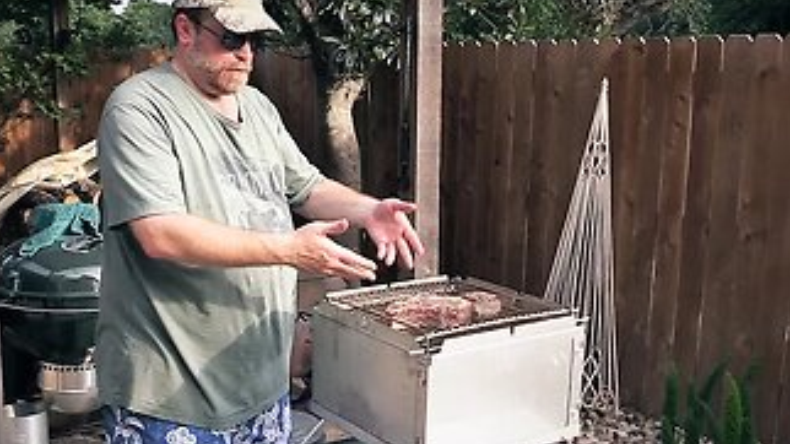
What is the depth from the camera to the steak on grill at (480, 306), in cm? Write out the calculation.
Opposite edges: (464, 297), (499, 297)
True size across the view ≈ 5.8 cm
Apparent size = 499 − 464 = 35 px
Focal length ≈ 930 px
Distance = focal length × true size / apparent size = 930 × 5.8 / 35 = 154.1 cm
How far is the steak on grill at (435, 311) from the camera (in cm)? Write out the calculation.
Opposite edges: (385, 311), (475, 311)
True size across the view ≈ 14.4 cm
Apparent size = 475 − 385 = 90 px
Distance = focal length × true size / apparent size = 930 × 14.4 / 90 = 148.8 cm
